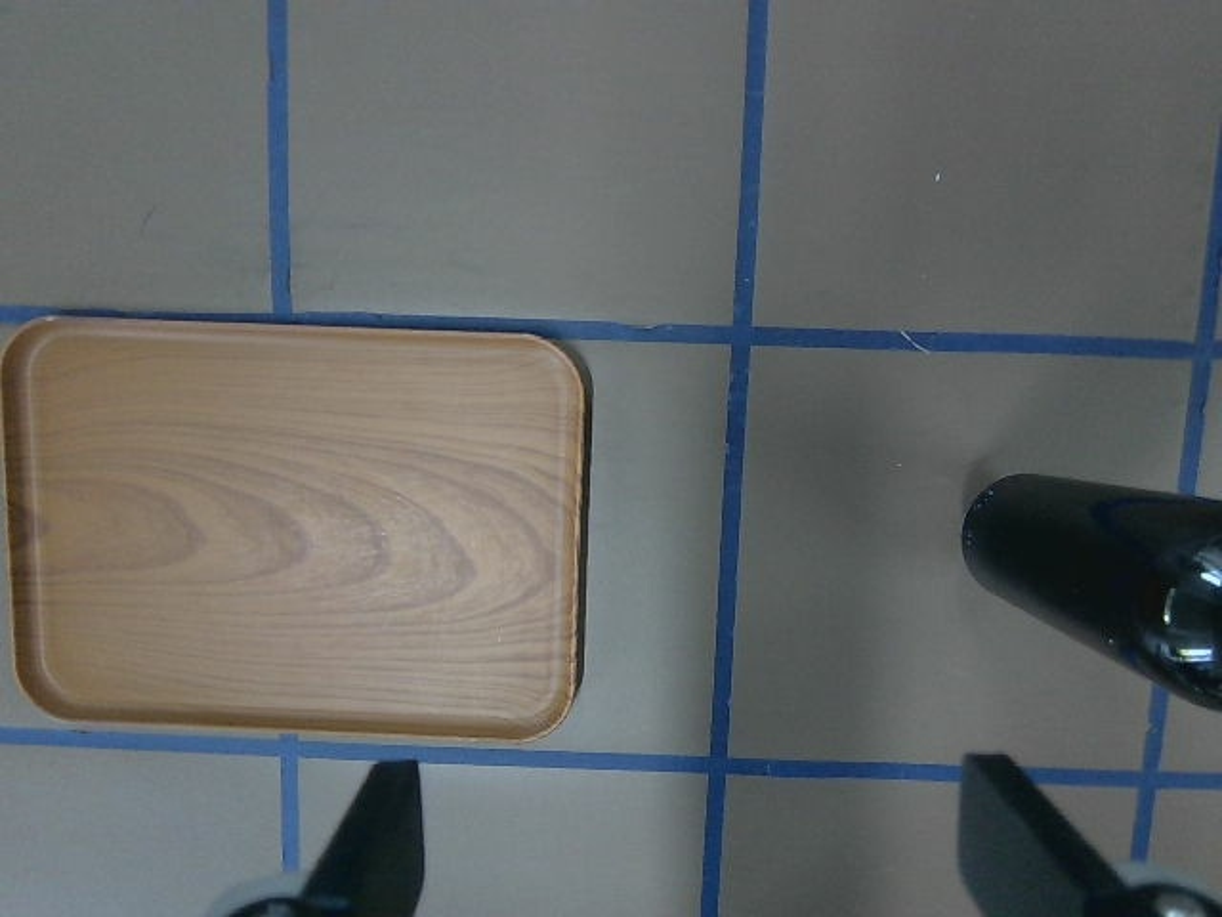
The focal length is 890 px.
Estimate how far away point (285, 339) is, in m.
0.476
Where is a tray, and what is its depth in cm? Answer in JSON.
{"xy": [277, 526], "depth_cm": 48.9}
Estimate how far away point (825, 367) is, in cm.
47.5
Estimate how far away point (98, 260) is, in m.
0.473
